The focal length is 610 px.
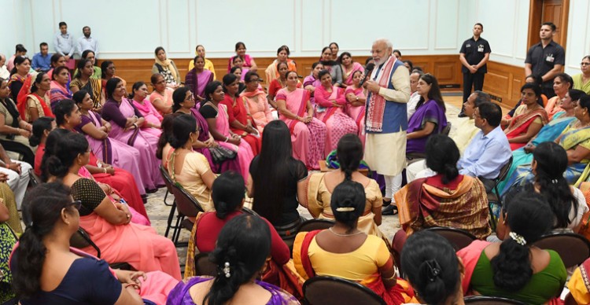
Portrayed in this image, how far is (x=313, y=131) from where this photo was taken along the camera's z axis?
23.0 feet

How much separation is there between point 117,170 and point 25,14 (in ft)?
28.7

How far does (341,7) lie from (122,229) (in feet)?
33.5

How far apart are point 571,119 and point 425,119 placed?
1.20 meters

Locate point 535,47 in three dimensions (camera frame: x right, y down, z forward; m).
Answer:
(3.12, -1.36, 7.92)

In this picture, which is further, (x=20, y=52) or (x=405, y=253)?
(x=20, y=52)

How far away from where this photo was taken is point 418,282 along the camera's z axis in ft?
6.03

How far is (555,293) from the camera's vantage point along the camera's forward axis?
7.65 feet

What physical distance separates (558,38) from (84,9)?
877 centimetres

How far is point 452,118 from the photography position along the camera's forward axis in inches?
395

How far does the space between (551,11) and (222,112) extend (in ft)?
19.8

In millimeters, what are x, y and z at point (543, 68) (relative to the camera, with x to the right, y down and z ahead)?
(3135, -1058, 7703)

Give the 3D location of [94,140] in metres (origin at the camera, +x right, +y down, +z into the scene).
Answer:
(-1.80, -0.11, 5.45)

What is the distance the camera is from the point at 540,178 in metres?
3.32

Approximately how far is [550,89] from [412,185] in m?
4.87

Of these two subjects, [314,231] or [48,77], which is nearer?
[314,231]

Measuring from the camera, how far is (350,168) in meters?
3.44

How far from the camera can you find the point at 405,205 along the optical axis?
340cm

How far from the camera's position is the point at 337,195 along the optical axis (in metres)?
2.58

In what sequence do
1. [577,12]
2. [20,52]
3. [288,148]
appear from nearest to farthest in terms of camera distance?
[288,148] < [577,12] < [20,52]

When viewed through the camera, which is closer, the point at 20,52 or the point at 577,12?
the point at 577,12

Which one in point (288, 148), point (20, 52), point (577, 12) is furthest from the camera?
point (20, 52)

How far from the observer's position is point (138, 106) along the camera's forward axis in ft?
21.1
